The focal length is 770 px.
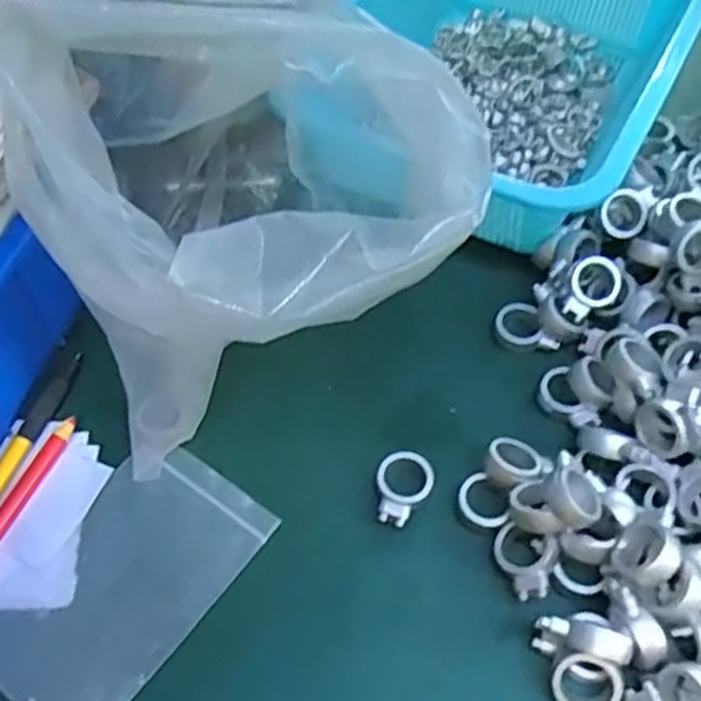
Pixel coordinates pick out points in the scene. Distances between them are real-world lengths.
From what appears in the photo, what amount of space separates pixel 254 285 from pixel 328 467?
130mm

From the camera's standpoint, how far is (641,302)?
38.8 centimetres

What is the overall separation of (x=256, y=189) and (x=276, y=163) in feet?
0.06

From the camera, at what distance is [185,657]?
32.1 centimetres

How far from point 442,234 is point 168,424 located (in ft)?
0.54

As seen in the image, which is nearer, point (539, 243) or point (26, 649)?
point (26, 649)

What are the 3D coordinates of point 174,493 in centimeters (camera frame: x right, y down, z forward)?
(-8.3, 6.8, 36.0)

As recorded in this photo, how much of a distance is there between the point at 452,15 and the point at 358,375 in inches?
12.06

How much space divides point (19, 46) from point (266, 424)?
0.644 ft

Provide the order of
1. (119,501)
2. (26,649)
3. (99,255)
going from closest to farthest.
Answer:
(99,255) < (26,649) < (119,501)

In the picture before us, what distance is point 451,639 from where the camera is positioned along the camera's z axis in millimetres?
320

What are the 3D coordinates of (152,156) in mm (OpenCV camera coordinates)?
(-102, -100, 392)

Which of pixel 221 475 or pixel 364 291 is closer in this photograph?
pixel 364 291

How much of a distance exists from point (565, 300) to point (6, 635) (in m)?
0.31

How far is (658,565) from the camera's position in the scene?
0.979 ft

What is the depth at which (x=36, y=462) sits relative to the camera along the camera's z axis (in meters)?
0.37

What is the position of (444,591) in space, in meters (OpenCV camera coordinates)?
(0.040, 0.104, 0.332)

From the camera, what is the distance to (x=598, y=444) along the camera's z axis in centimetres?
35.2

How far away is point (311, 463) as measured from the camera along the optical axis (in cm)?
36.8

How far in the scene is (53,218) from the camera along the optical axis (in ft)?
0.89

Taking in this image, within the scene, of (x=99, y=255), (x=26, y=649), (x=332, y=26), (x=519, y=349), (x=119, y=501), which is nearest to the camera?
(x=99, y=255)

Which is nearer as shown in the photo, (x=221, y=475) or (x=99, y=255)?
(x=99, y=255)

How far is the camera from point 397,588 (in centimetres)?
33.4
